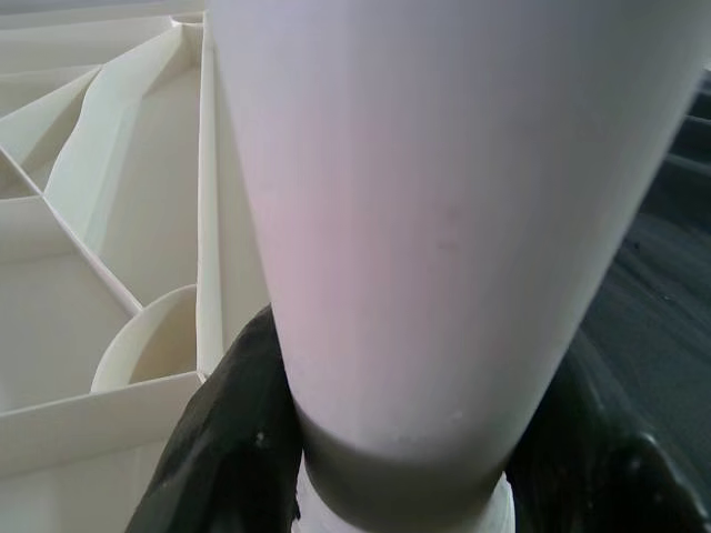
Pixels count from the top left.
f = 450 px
What's the camera's distance to the point at x=482, y=494?
[A] 10.9 centimeters
[B] 6.6 centimeters
[C] 4.0 centimeters
[D] 2.4 centimeters
[B]
Check whether the distance from the camera to the point at x=628, y=215 is below 7.2 centimeters.
[A] No
[B] Yes
[B]
What's the distance to the point at x=399, y=372 from the camera position?
[A] 1.6 centimeters
[B] 3.5 centimeters
[C] 5.1 centimeters
[D] 2.4 centimeters
[C]
What's the depth of the point at x=363, y=483 in this frame?
[A] 10.0 centimeters
[B] 6.3 centimeters
[B]
Between the point at x=291, y=411 and the point at x=492, y=113, how far is it?
[A] 6.5 centimeters
[B] 4.5 centimeters
[B]
What's the distance between the point at x=419, y=495 and the point at x=482, y=494? Report lengths in centimeters.
1.1 centimeters.
What's the depth to the point at x=291, y=411?
[A] 4.0 centimeters
[B] 6.2 centimeters
[C] 9.6 centimeters
[B]
